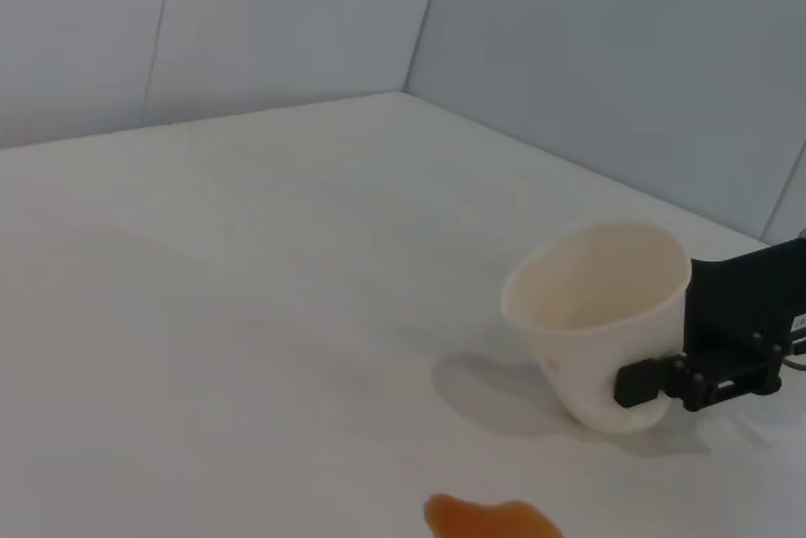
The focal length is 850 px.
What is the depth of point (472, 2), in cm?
88.7
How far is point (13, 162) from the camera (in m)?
0.481
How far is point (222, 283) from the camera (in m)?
0.429
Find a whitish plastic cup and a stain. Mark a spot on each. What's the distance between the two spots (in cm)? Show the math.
Whitish plastic cup: at (596, 299), depth ~ 42.1 cm
Stain: at (452, 517), depth ~ 32.1 cm
Offset across the image ~ 10.6 cm
Depth offset = 42.1 - 32.1 = 10.0 cm
Total distance = sqrt(offset across the image**2 + depth offset**2) = sqrt(10.6**2 + 10.0**2) = 14.6 cm
